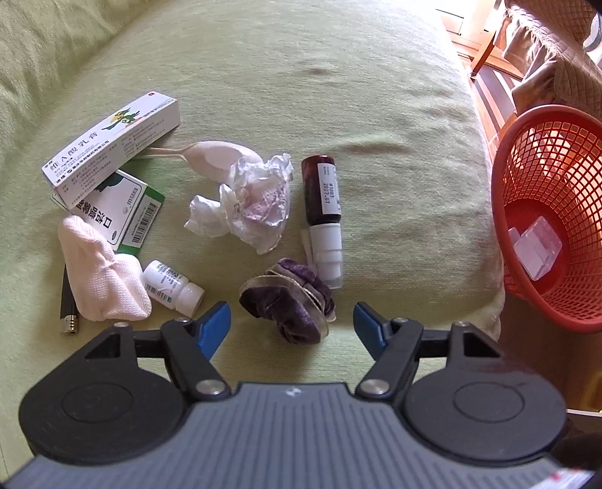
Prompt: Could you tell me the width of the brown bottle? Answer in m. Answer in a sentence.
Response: A grasp on the brown bottle requires a jaw opening of about 0.022 m.

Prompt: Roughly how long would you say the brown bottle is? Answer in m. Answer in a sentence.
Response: Physically, the brown bottle is about 0.091 m in length.

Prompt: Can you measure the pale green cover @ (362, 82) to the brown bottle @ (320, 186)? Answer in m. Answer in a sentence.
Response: Measured in 3D, the distance from the pale green cover @ (362, 82) to the brown bottle @ (320, 186) is 0.136 m.

